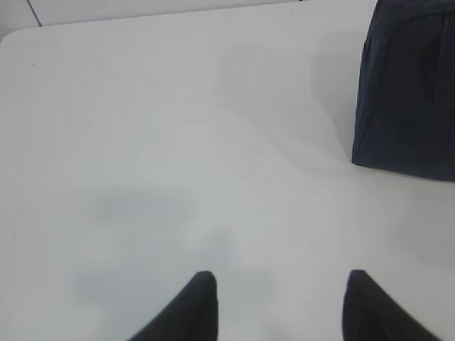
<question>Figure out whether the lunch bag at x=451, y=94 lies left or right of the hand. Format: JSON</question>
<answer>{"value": "right"}</answer>
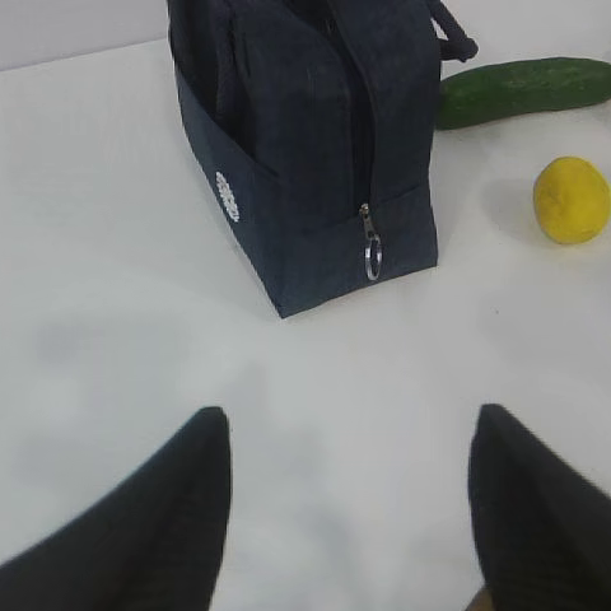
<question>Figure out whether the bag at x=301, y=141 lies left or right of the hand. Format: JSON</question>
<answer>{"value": "left"}</answer>
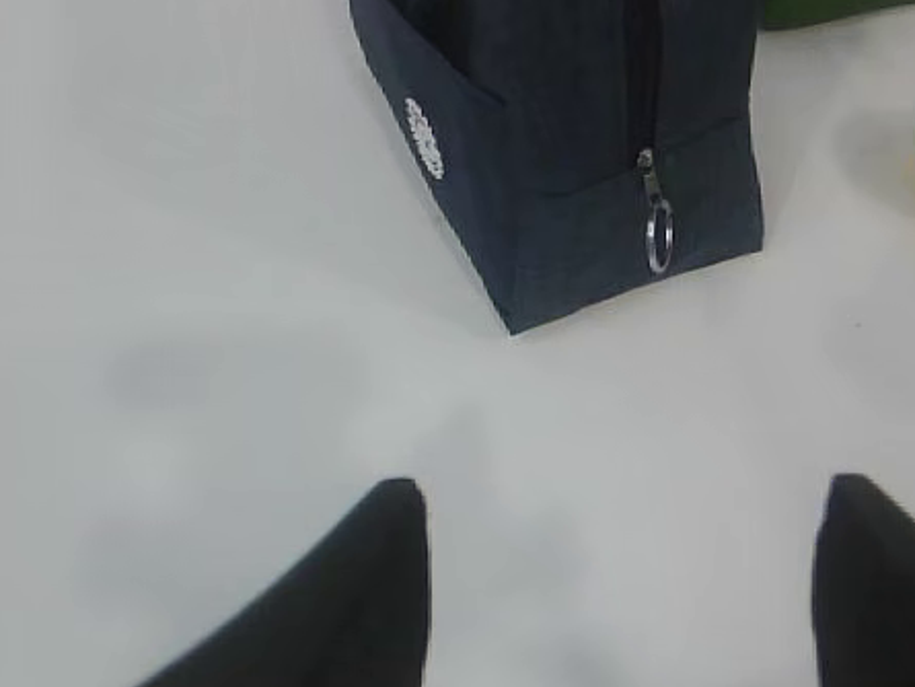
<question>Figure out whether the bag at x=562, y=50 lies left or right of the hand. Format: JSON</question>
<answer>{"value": "left"}</answer>
